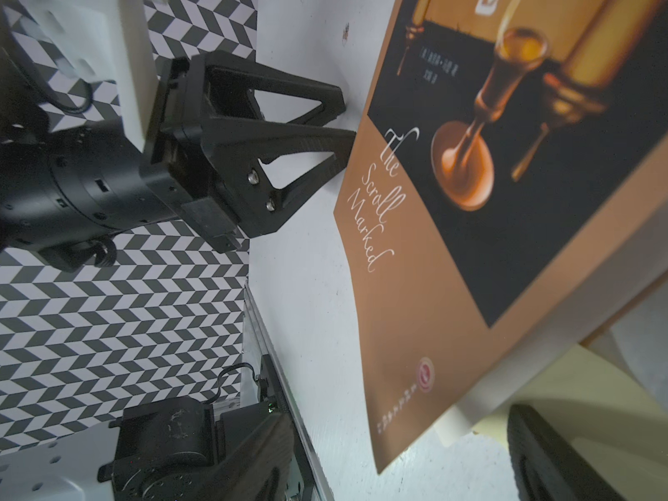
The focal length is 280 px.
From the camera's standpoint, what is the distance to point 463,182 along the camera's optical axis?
78 millimetres

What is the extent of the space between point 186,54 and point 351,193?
1.449ft

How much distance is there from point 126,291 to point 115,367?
0.164m

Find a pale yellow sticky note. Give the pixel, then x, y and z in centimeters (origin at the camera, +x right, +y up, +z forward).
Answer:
(565, 390), at (6.8, -3.9, 7.3)

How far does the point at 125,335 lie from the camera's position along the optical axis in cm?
56.5

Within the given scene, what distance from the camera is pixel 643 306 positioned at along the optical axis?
0.196 ft

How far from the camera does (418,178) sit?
0.101 m

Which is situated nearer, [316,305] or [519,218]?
[519,218]

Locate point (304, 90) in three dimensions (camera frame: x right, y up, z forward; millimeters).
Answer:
(-17, 98, 191)

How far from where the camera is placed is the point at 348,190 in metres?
0.167

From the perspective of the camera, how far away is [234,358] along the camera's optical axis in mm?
700

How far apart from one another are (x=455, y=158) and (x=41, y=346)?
687 mm

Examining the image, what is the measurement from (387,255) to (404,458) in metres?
0.113

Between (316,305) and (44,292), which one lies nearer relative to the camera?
(316,305)

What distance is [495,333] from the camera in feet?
0.207

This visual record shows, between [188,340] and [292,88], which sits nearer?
[292,88]

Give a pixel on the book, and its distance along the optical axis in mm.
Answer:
(457, 217), 79 mm

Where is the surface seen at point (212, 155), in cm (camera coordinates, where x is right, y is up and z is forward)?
(-5.7, 4.3, 14.6)

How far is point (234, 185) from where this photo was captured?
0.160 metres
